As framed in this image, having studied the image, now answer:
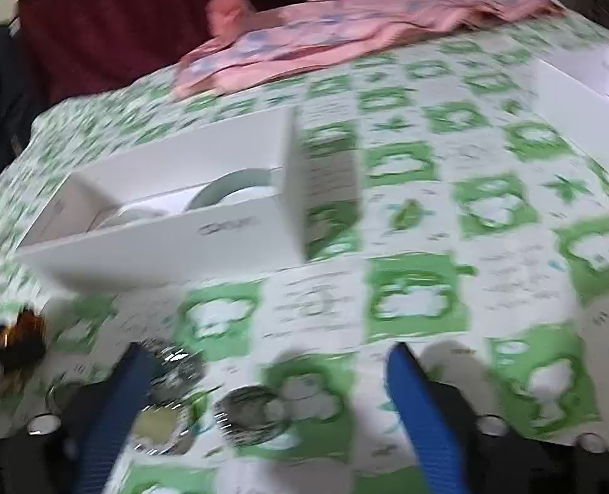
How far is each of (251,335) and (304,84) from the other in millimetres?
276

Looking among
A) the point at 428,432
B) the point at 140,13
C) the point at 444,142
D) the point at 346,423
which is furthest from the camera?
the point at 140,13

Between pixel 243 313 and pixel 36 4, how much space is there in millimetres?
762

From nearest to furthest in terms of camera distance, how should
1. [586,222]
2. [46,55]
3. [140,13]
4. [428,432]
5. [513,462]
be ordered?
1. [513,462]
2. [428,432]
3. [586,222]
4. [140,13]
5. [46,55]

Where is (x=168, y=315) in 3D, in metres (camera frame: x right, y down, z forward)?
(-0.070, 0.036, 0.187)

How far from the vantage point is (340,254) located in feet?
0.61

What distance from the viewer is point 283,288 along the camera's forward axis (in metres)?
0.18

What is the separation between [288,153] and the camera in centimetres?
19.2

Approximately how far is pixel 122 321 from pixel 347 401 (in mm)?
132

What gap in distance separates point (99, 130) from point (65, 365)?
0.39 metres

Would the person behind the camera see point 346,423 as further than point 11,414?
No

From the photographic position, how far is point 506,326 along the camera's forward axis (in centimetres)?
13.5

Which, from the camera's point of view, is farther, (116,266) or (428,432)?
(116,266)

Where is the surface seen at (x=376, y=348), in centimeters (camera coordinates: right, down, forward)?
(2.9, 4.0, 14.5)

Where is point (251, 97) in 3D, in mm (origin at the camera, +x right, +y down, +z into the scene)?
(-52, -153, 366)

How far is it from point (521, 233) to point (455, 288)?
0.05m

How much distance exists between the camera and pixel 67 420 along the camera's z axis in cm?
6.9

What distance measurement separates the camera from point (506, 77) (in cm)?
27.5

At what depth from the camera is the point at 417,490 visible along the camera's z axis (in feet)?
0.34

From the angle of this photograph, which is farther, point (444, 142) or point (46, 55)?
point (46, 55)

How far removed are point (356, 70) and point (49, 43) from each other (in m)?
0.62

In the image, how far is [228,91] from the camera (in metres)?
0.39

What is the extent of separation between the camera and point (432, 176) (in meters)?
0.21
